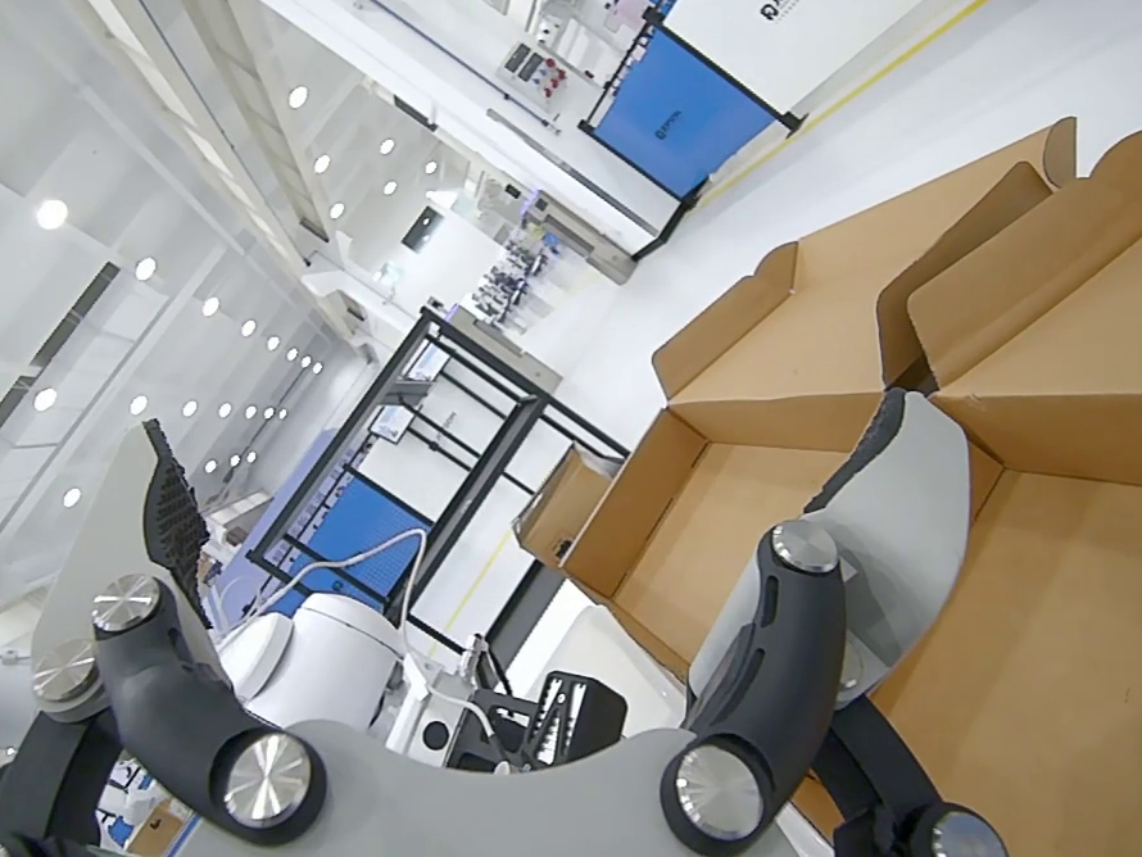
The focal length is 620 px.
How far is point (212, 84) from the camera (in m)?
3.911
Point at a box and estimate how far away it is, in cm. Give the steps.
Location: (580, 481)
Endpoints: (531, 552), (592, 456)
Size in the image = √((592 - 531)² + (552 - 456)²) = 114 px
Physical size ≈ 29.1 cm
Distance = focal length × physical size / size in the image = 620 × 29.1 / 114 = 158.3 cm
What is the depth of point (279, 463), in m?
5.251
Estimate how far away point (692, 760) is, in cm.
6.0
